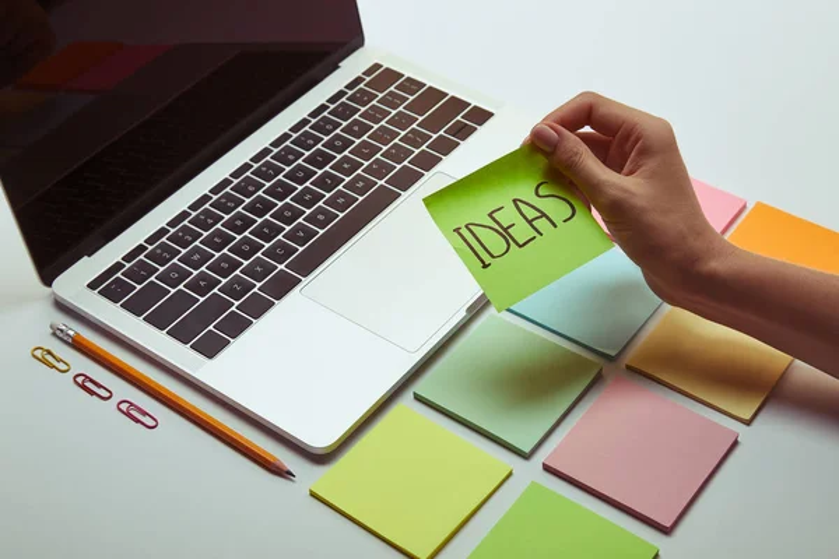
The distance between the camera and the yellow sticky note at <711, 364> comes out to 0.94 m.
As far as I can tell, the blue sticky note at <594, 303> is 0.97 m from the camera.
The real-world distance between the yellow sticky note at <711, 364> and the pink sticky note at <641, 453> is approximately 0.08 m.
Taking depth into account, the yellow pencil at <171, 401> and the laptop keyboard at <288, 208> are 0.16 m apart.
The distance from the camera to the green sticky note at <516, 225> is 0.92 m.
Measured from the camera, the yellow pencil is 0.94 m away.
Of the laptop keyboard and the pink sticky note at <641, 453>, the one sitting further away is the laptop keyboard.
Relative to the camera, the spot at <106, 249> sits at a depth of 1.01 m.
